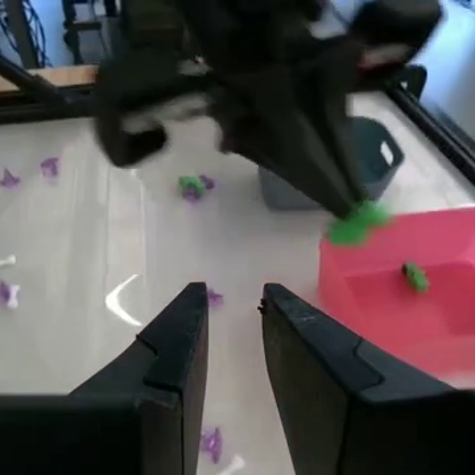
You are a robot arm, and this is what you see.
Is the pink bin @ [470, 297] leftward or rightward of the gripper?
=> Right
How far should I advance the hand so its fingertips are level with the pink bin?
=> About 10.0 inches
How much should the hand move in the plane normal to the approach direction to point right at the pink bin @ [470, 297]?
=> Right: 9.3 inches; down: 5.4 inches
